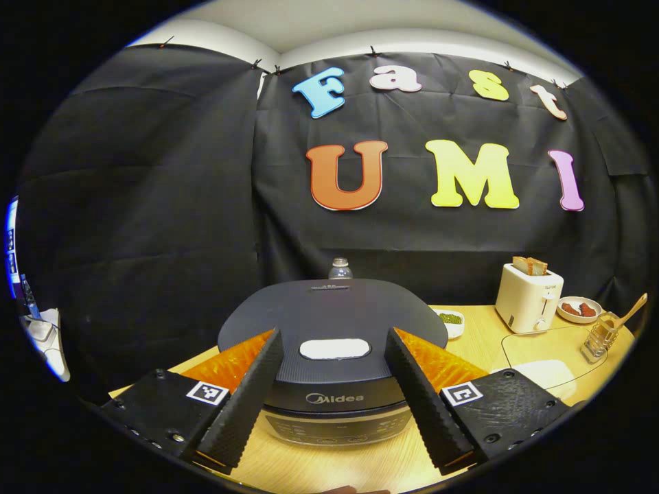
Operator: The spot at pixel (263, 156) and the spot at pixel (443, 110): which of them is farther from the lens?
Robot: Looks like the spot at pixel (263, 156).
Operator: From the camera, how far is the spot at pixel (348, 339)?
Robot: It's 16.0 cm away.
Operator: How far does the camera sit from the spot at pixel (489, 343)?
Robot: Its depth is about 32.7 cm.
